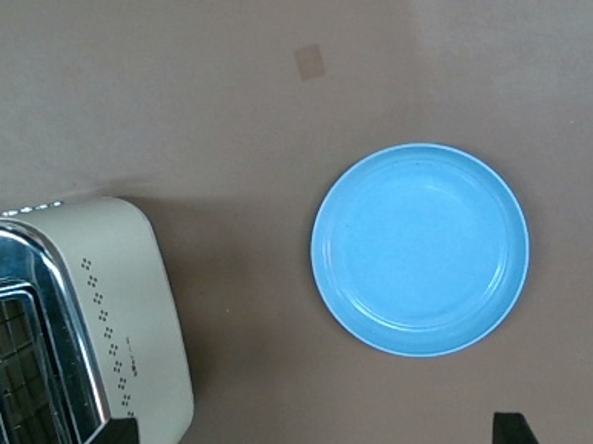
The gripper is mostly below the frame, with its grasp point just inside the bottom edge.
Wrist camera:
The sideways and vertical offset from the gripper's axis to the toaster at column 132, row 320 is 17.1cm to the left and 5.9cm down.
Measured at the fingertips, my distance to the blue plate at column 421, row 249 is 40.2cm.
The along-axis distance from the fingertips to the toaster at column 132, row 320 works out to 30.7cm.
